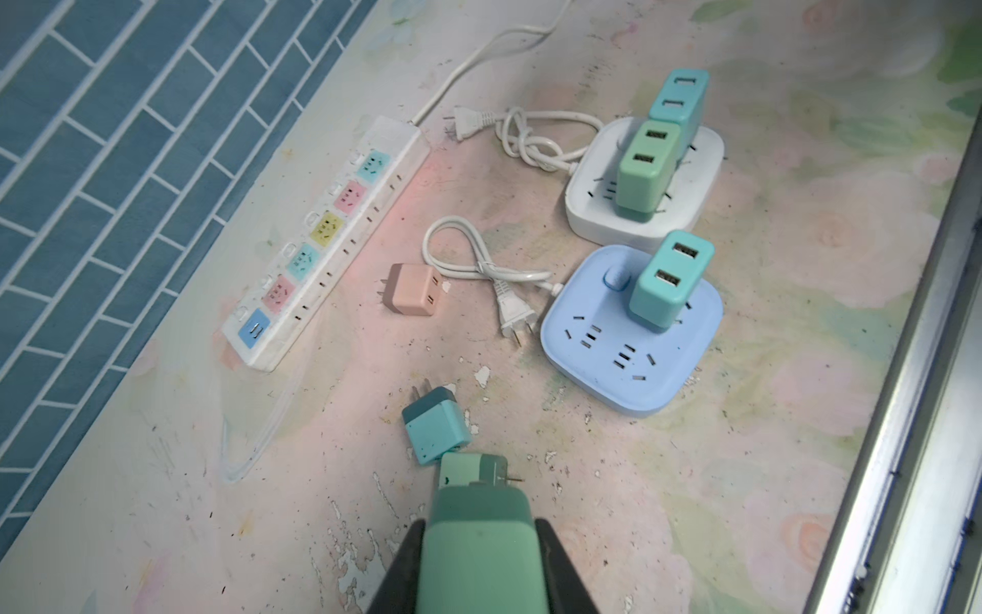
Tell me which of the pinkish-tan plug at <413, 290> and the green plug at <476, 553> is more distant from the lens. The pinkish-tan plug.
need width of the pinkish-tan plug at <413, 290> 5.2 cm.
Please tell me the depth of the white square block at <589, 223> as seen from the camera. 27.1 cm.
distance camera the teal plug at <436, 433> 25.6 cm.
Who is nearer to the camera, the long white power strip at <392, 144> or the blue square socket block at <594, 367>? The blue square socket block.
